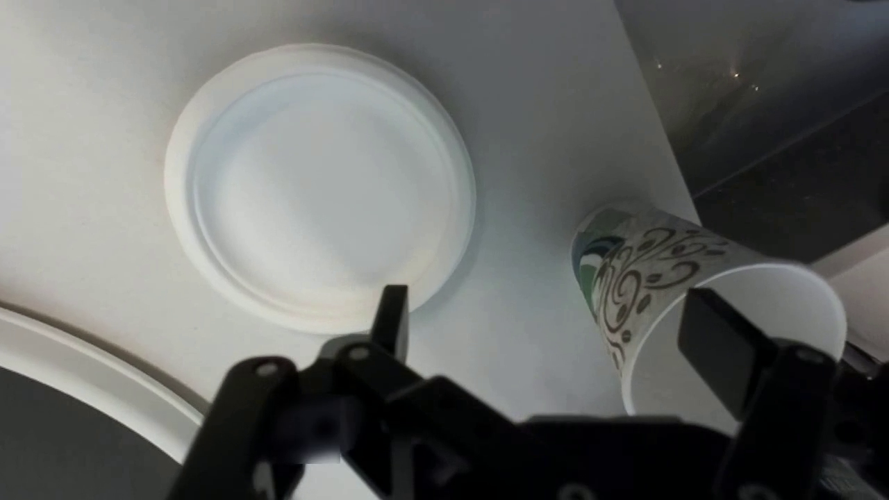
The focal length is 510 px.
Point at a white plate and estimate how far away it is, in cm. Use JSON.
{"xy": [319, 182], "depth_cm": 26.4}
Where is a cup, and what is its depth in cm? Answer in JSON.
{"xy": [646, 255], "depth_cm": 21.1}
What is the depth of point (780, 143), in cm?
47.8
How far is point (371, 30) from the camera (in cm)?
23.7
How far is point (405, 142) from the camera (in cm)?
25.9
